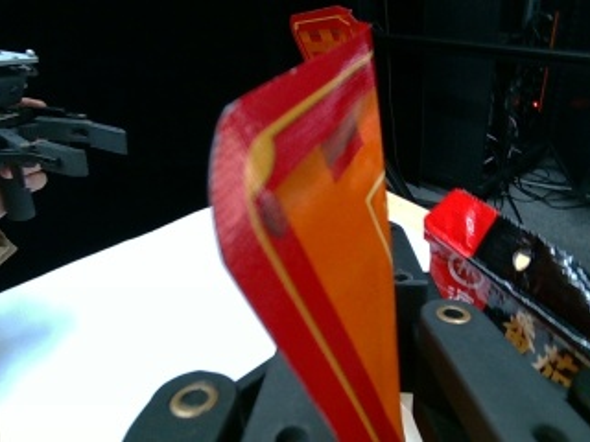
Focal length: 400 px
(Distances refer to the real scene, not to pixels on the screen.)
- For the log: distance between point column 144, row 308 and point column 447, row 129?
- 1.44 m
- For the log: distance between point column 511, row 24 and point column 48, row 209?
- 1.94 m
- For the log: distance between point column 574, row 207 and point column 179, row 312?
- 1.77 m
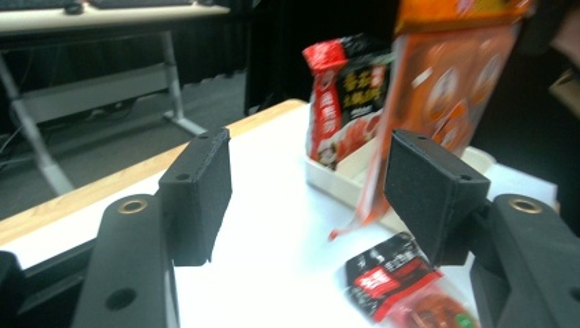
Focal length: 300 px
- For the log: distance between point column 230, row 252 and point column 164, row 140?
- 1.63 m
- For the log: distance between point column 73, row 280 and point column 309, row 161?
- 0.39 m
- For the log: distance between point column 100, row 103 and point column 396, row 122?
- 1.81 m
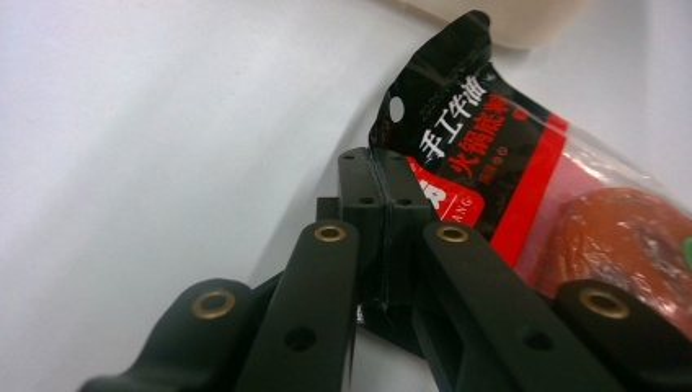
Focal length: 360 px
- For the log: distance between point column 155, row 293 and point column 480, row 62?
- 0.13 m
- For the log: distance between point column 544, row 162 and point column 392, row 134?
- 0.05 m
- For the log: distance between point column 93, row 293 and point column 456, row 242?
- 0.09 m
